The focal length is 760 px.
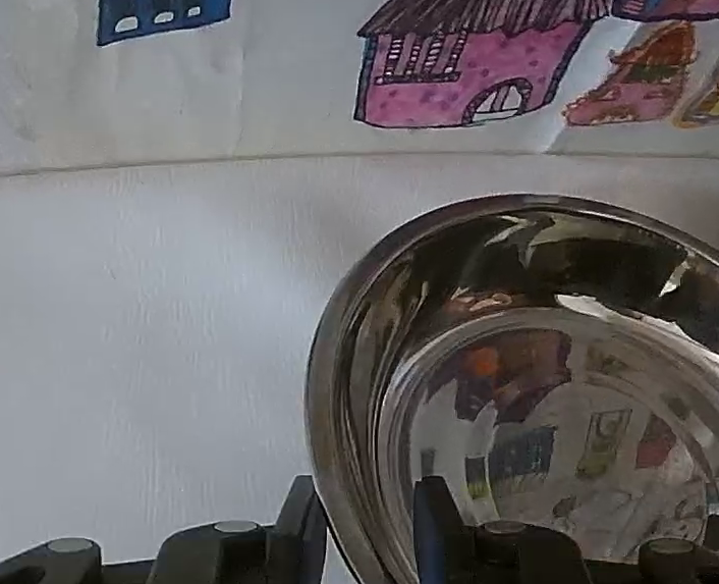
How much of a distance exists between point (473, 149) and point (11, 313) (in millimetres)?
171

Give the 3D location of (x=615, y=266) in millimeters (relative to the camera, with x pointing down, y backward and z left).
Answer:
(-7, -200, -70)

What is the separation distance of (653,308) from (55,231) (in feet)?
0.587

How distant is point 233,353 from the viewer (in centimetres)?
21.9

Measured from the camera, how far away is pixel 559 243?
0.647 feet

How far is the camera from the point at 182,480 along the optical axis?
197mm

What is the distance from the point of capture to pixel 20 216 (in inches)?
8.74

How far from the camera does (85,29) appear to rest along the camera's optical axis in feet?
0.623

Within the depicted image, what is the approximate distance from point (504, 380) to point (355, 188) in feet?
0.332

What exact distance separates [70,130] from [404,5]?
10.9 cm

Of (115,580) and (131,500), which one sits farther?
(131,500)

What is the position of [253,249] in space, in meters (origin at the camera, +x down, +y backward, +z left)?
(-0.013, -0.236, 0.033)

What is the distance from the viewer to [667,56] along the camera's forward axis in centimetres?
25.2

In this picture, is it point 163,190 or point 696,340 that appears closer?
point 696,340

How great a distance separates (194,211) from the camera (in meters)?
0.237

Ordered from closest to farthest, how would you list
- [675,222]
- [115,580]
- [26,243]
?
[115,580] → [26,243] → [675,222]

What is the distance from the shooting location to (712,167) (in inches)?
12.10

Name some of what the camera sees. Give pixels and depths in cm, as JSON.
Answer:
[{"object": "shiny steel plate", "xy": [598, 386], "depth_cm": 18.6}, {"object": "white table", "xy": [78, 346], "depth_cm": 20.8}]
